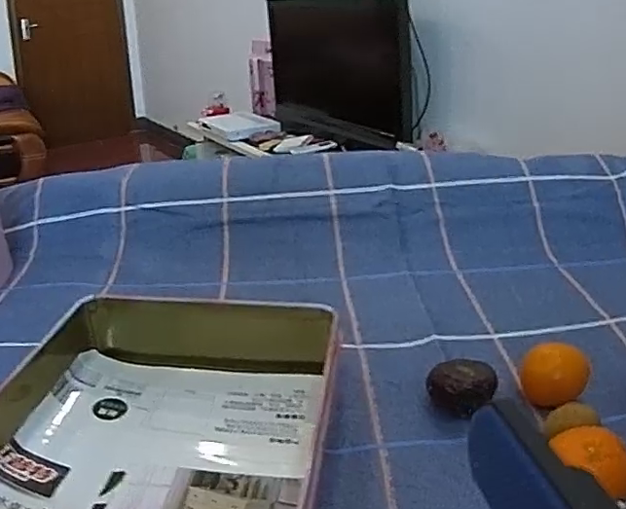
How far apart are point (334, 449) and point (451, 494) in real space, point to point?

6.2 centimetres

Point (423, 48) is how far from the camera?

176.1 centimetres

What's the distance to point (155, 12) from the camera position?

367.7 centimetres

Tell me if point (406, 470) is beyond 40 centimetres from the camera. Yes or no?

no

